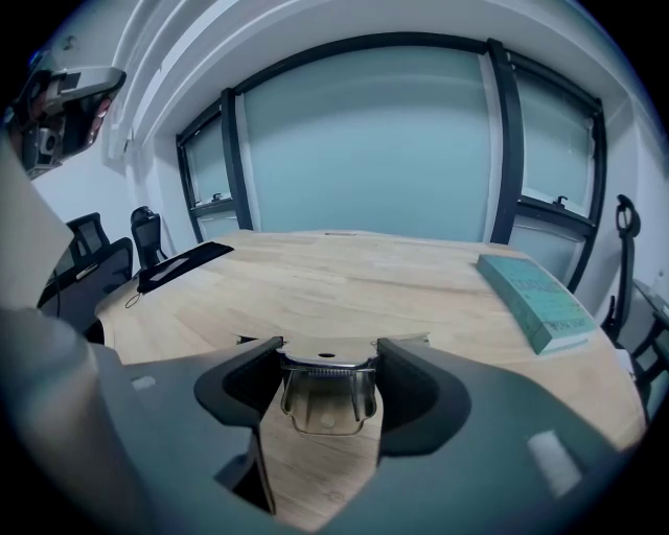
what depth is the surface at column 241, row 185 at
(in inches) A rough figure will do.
39 in
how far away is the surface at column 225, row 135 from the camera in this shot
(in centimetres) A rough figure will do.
79 cm
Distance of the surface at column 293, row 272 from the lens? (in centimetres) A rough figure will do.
34 cm
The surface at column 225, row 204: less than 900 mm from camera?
No
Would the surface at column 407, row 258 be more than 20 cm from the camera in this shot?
Yes
